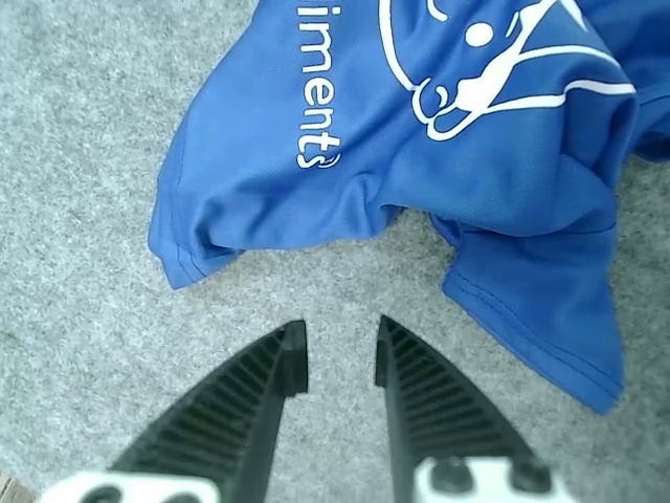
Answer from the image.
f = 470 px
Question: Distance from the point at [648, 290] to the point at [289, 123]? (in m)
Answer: I'd say 0.189m.

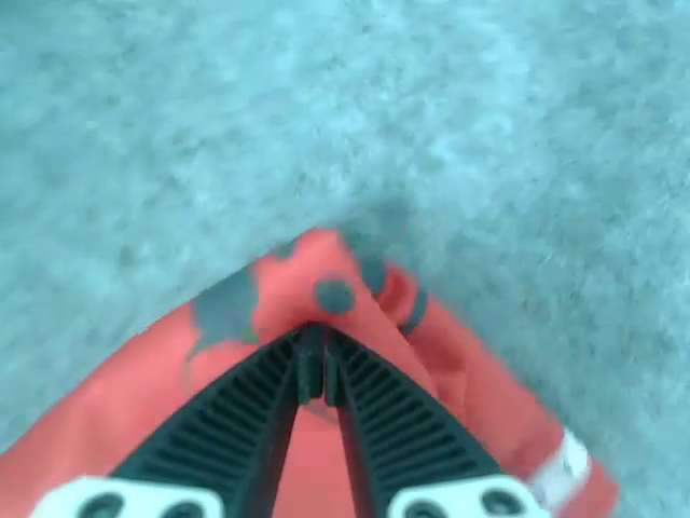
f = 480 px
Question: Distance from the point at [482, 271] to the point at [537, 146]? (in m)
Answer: I'd say 0.043m.

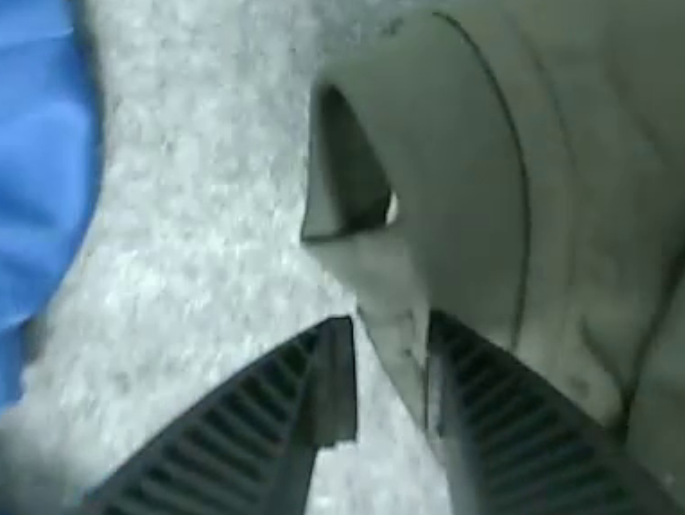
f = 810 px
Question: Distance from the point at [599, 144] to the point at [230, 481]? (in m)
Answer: I'd say 0.079m.

